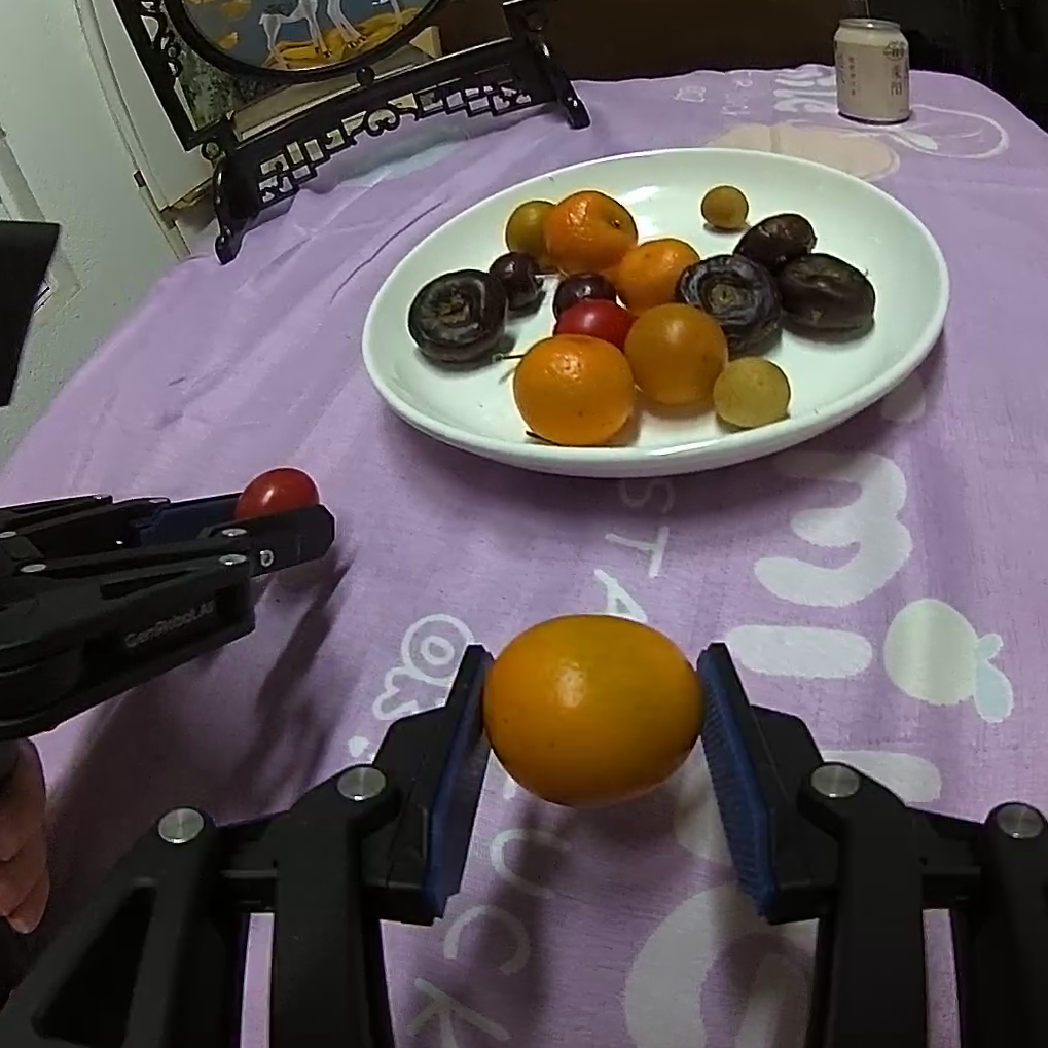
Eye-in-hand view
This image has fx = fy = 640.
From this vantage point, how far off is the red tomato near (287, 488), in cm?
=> roughly 20 cm
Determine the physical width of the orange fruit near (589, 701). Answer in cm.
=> roughly 4 cm
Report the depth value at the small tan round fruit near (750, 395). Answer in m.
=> roughly 0.20 m
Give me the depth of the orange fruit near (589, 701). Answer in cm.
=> roughly 10 cm
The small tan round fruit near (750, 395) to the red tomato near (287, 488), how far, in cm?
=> roughly 16 cm
